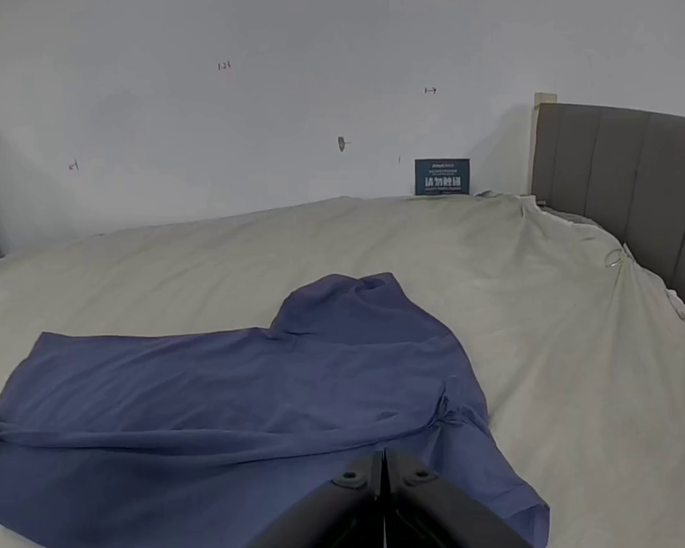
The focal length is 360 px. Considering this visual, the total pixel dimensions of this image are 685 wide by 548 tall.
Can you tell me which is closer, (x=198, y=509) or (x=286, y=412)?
(x=198, y=509)

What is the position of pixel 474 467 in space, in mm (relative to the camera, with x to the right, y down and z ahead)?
(104, 156, 249)

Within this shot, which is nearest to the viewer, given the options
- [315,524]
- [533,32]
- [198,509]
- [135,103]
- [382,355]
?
[315,524]

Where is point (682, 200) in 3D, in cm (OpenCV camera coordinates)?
(52.5, -12.9, 38.6)

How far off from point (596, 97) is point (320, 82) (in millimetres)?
921

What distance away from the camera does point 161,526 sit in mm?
237

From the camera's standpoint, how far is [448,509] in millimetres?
65

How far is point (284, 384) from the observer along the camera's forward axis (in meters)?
0.384

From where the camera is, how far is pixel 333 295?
0.481 m

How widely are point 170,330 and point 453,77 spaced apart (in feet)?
3.276

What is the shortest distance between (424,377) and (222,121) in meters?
0.993

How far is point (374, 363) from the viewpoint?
399 mm

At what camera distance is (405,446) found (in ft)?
0.943

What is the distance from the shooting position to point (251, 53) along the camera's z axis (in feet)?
3.077

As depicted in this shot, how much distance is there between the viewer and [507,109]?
982mm

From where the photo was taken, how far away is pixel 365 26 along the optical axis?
35.40 inches

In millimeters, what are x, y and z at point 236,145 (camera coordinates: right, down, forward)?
(-336, -399, 1056)

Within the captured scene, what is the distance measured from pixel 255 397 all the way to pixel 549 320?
1.230ft

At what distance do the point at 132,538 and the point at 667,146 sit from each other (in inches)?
34.02

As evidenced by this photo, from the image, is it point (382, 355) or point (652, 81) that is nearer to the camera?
point (382, 355)

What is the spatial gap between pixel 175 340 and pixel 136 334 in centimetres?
8.3

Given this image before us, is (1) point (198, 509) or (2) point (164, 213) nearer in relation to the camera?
(1) point (198, 509)

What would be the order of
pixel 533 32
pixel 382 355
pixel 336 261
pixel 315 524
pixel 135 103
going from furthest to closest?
pixel 135 103 → pixel 533 32 → pixel 336 261 → pixel 382 355 → pixel 315 524
